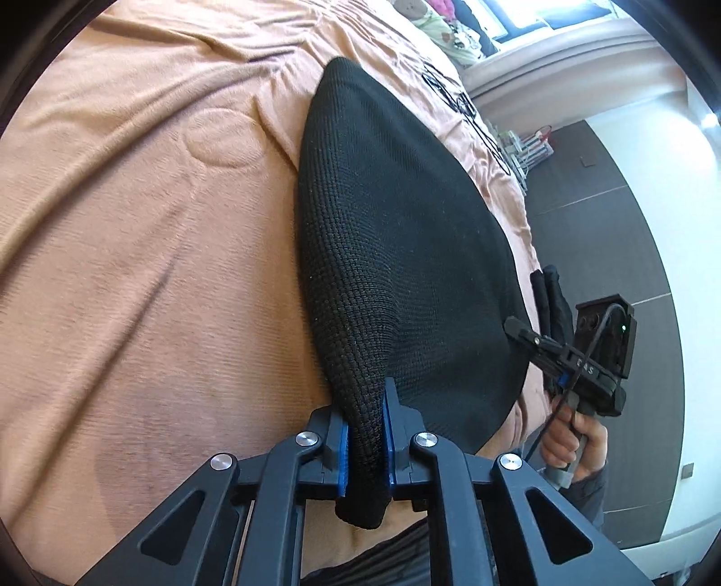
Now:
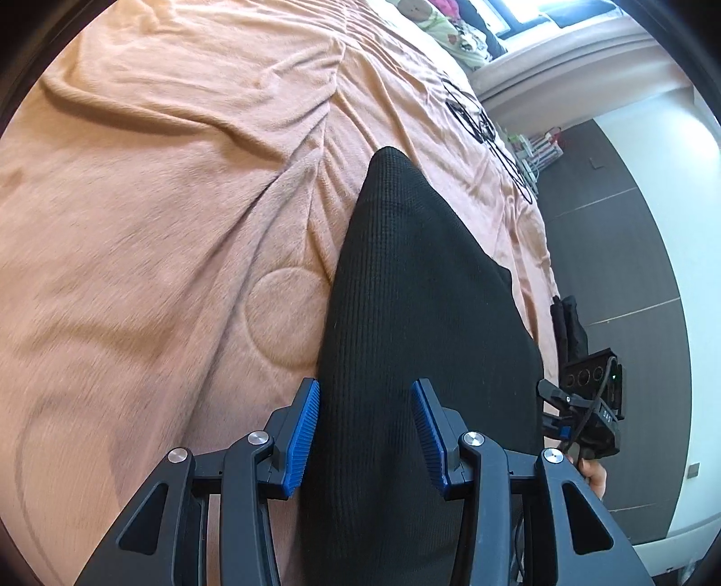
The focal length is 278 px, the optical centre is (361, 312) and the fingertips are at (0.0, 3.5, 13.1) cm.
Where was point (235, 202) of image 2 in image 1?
[199, 69]
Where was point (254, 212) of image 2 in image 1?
[212, 74]
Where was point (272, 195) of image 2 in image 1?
[229, 71]
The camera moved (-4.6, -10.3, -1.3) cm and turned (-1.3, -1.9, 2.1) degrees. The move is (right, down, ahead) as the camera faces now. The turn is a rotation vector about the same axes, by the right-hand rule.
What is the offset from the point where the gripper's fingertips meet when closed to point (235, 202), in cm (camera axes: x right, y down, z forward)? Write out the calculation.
Match in image 1: (199, 69)
Lens distortion: too large to triangulate
Estimated depth ≈ 11.7 cm
Right of the camera ≈ -6.1 cm
Down from the camera ≈ -5.3 cm
From the fingertips = (right, down, depth) - fingertips = (-6.1, -5.3, 11.7) - (0.0, 3.5, 13.1) = (-6.1, -8.8, -1.4) cm
Between the fingers? no
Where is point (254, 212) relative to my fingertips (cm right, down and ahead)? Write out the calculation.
Match in image 1: (212, 74)
Lens distortion: too large to triangulate
Estimated depth ≈ 12.0 cm
Right of the camera ≈ -5.1 cm
Down from the camera ≈ -4.7 cm
From the fingertips = (right, down, depth) - fingertips = (-5.1, -4.7, 12.0) - (0.0, 3.5, 13.1) = (-5.1, -8.2, -1.1) cm
Between the fingers? no
